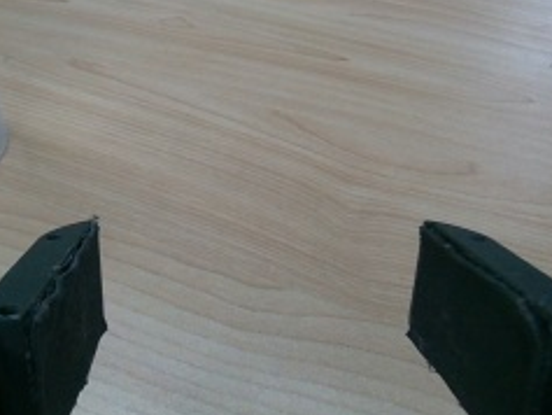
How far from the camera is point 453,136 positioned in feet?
0.849

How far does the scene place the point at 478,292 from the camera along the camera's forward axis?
0.084 m

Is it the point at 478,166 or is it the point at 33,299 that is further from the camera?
the point at 478,166

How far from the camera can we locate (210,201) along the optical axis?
21.7 centimetres

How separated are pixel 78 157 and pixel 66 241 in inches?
6.01

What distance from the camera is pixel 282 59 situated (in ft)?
0.939

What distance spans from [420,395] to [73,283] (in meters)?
0.134

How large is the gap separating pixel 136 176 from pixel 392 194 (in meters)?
0.114

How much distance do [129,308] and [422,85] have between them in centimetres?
19.5

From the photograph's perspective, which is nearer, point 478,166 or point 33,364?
point 33,364

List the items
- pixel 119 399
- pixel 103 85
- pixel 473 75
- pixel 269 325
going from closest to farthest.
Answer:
pixel 119 399
pixel 269 325
pixel 103 85
pixel 473 75

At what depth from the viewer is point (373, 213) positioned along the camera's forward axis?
0.730 feet

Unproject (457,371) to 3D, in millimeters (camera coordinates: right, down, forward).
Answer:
(31, 28, 90)

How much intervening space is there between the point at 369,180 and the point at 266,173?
0.150ft

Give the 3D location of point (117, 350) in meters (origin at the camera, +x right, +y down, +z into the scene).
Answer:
(-0.055, 0.050, 0.171)

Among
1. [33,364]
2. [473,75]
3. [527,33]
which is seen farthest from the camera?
[527,33]

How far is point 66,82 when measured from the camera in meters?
0.257

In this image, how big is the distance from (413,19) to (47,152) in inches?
9.07

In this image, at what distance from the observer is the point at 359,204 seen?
22.5cm

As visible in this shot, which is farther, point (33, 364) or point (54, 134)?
point (54, 134)

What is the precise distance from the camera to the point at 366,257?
0.681 feet

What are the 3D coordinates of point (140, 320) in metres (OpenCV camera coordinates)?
(-0.049, 0.041, 0.179)

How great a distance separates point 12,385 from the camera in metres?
0.063
